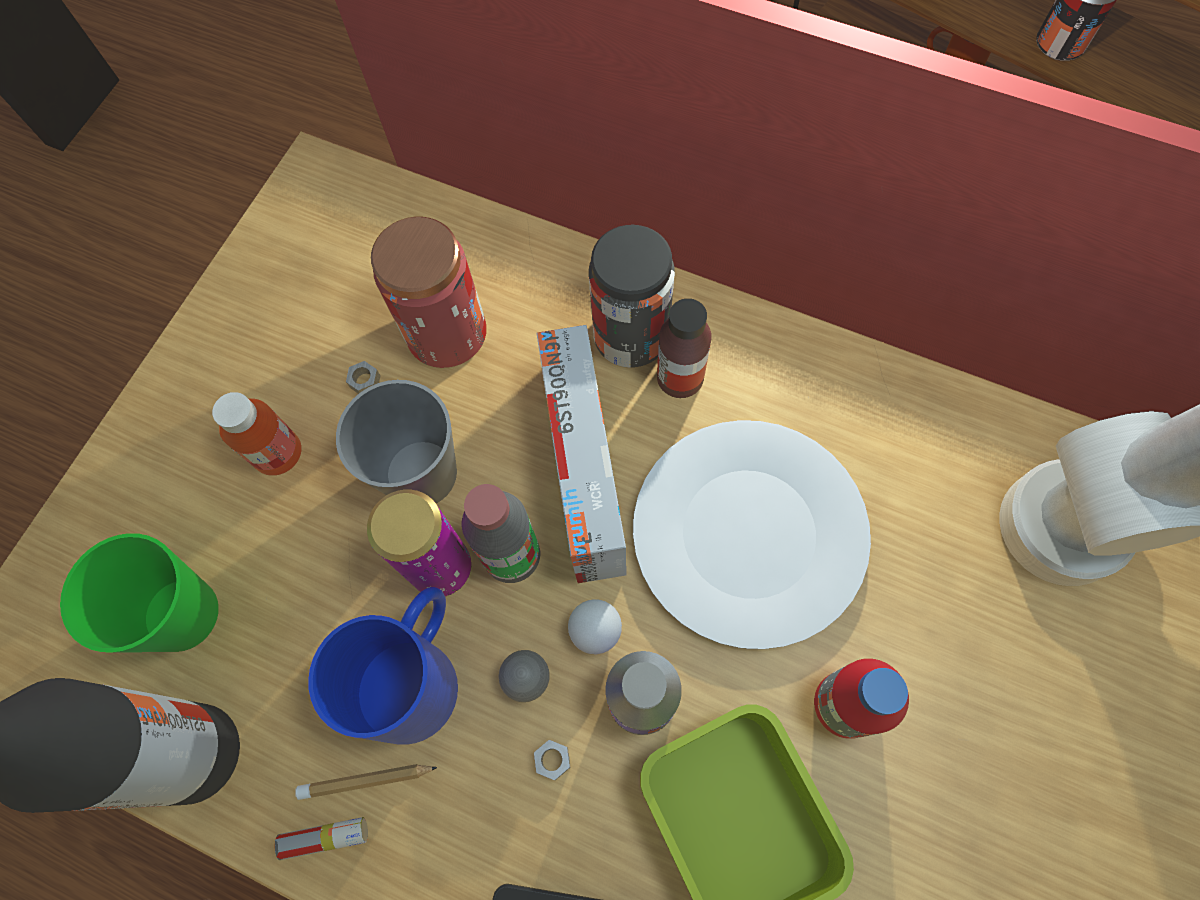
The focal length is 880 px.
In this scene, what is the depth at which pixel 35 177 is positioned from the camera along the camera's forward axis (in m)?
2.021

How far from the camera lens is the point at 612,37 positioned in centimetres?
78.5

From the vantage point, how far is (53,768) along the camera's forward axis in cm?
49.3

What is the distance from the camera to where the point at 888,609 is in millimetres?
718

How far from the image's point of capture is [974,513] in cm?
74.4

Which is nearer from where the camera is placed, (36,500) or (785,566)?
(785,566)

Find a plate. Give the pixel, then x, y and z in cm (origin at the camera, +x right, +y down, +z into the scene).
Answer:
(751, 534), at (12.7, 7.1, 74.0)

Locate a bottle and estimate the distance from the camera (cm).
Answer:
(643, 692), 59.3 cm

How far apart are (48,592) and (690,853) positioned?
22.50 inches

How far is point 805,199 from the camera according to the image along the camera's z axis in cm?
86.7

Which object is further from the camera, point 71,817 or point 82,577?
point 71,817

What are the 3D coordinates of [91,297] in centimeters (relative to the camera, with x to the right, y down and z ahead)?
(-110.0, -33.0, 190.2)

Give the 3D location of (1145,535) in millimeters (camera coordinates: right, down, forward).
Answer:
(371, 58, 598)

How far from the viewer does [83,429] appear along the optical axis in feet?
5.879

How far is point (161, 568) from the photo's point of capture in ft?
2.349

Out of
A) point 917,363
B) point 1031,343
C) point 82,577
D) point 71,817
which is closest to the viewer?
point 82,577

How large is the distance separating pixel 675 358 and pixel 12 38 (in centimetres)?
186.3

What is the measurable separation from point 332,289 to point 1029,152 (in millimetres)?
622

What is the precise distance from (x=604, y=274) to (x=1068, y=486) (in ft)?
1.253
